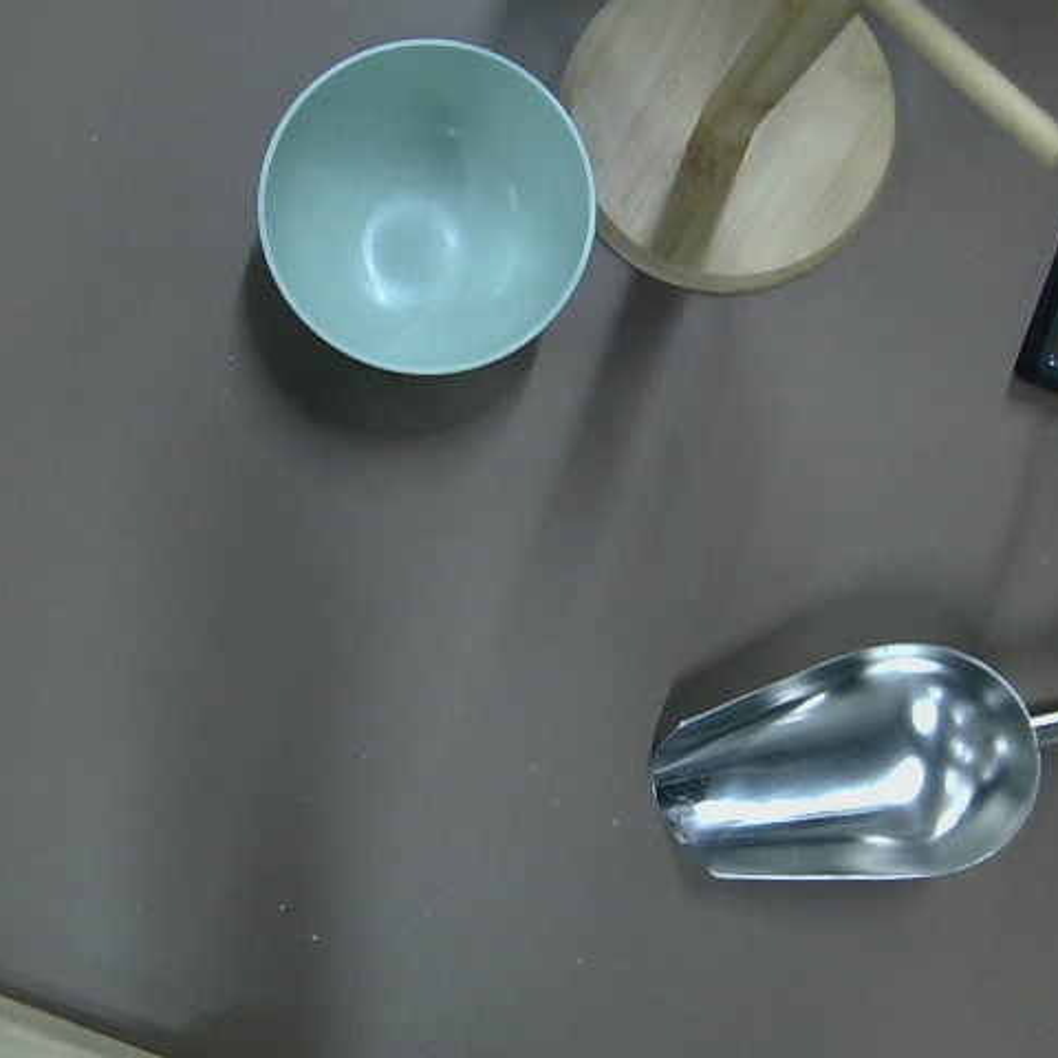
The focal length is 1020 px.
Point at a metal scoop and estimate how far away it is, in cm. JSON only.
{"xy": [884, 761], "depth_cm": 42.5}
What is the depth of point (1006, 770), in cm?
41.0
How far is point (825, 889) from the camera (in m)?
0.45
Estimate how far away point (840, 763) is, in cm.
42.4
